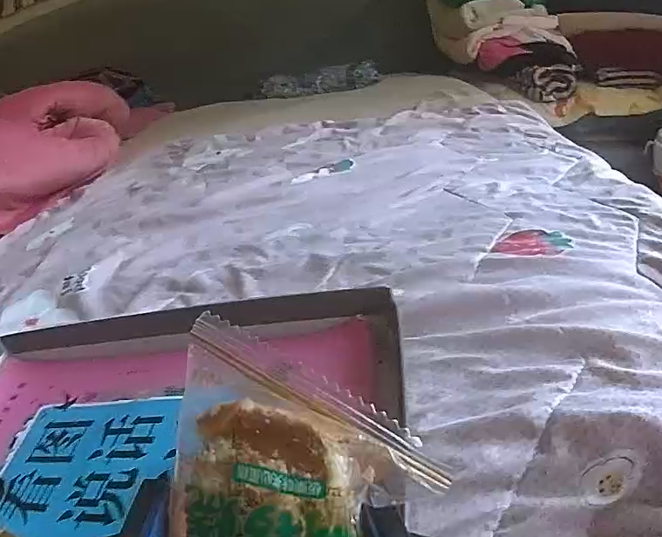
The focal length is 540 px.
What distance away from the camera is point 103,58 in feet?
6.470

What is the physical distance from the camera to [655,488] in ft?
0.649

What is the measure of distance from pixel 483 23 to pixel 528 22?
0.474ft

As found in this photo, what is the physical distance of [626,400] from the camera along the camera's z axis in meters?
0.220

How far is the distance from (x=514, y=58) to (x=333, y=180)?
1.100m

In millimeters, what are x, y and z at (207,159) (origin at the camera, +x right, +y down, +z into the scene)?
(-208, -192, 894)

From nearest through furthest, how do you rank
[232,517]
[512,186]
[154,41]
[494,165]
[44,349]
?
[232,517] → [44,349] → [512,186] → [494,165] → [154,41]

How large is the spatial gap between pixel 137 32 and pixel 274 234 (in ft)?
5.989

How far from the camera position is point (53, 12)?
194.5cm

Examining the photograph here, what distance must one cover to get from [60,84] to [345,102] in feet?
2.492

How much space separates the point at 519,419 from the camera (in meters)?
0.235

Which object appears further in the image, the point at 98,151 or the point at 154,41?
the point at 154,41

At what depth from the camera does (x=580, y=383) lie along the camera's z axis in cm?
25.3

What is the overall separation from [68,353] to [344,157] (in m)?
0.533

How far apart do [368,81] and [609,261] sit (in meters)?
1.463

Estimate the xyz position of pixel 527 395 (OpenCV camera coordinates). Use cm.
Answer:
(10.0, 6.0, 25.3)

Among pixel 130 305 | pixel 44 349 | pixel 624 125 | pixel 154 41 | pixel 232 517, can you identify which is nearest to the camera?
pixel 232 517

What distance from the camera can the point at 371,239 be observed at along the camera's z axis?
49.6 centimetres

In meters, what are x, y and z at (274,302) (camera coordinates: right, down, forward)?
(-0.036, 0.022, 0.337)

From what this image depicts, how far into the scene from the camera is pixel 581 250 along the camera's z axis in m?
0.408

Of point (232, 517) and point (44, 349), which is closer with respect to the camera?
point (232, 517)

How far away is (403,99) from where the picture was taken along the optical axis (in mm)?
1342

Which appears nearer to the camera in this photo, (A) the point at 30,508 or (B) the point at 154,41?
(A) the point at 30,508
